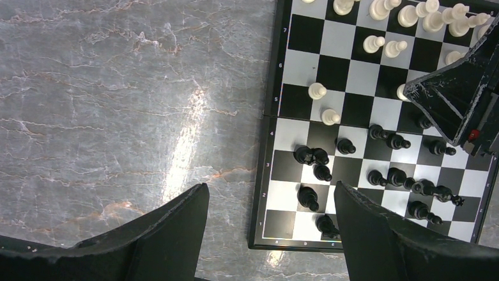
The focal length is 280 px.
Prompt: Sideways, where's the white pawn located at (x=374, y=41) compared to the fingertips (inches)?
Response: Something like 3.7in right.

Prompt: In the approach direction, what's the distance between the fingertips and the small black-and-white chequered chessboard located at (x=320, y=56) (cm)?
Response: 16.0cm in the pointing direction.

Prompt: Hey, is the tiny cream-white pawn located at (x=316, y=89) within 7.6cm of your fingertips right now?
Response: no

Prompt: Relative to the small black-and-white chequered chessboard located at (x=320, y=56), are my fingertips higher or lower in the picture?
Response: The fingertips are lower in the picture.

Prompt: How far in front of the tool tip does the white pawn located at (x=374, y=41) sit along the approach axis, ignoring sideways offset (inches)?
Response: Approx. 6.3in.

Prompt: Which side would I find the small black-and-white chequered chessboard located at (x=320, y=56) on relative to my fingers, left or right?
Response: The answer is right.

